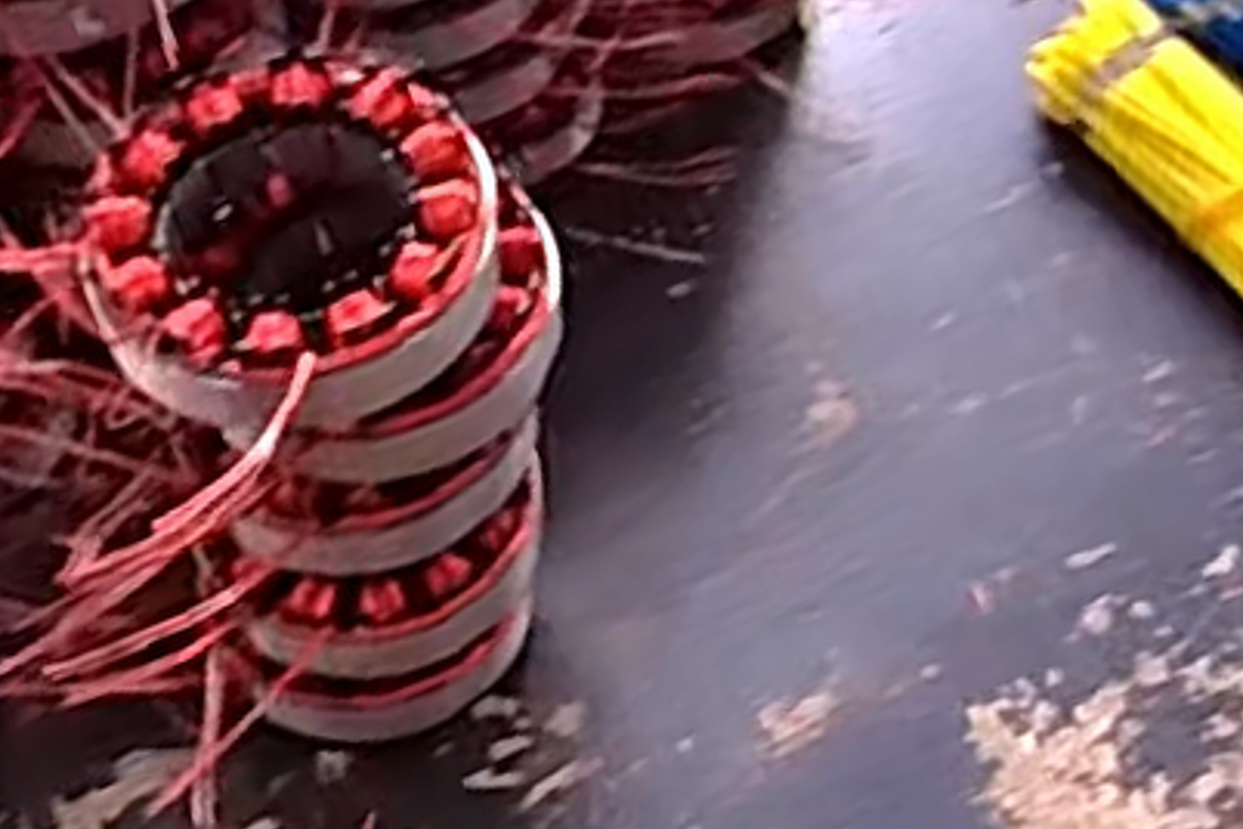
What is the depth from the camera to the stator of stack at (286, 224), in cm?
38.9
